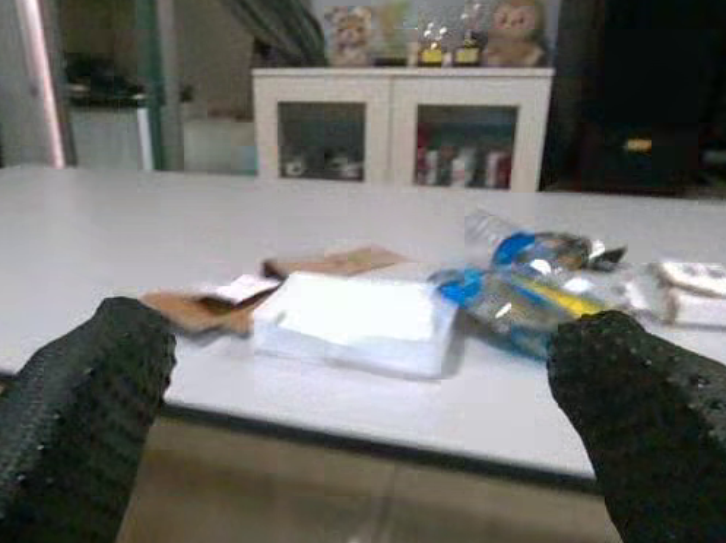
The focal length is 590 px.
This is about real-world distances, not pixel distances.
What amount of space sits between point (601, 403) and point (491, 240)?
47.8cm

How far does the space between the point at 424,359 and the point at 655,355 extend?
12.45 inches

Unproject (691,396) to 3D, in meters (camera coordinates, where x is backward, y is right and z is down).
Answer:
(-0.073, 0.039, 0.015)

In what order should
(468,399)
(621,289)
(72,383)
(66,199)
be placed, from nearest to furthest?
(72,383) → (468,399) → (621,289) → (66,199)

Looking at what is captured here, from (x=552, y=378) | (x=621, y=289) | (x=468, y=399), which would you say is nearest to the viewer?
(x=552, y=378)

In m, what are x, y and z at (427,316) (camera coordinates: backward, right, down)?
(-0.417, 0.045, 0.032)

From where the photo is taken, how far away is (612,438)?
0.087 metres

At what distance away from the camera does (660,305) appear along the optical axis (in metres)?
0.506

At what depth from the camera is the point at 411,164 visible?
54.79 inches

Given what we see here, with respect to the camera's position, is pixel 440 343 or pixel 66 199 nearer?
pixel 440 343

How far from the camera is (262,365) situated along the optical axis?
40.3cm

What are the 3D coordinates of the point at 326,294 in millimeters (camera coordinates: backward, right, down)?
(-456, -29, 18)

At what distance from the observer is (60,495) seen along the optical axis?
6.1 centimetres

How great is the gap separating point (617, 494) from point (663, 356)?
2.2cm

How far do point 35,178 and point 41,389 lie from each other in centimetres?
109.5

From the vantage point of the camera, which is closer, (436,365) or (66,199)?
(436,365)

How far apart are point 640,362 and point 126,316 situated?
73mm

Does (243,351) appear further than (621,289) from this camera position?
No

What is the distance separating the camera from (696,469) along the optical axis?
7.0cm

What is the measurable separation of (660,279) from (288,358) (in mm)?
351

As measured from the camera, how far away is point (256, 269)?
58.6 cm

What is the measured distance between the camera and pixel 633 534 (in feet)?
0.271

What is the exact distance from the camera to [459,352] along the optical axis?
1.371ft
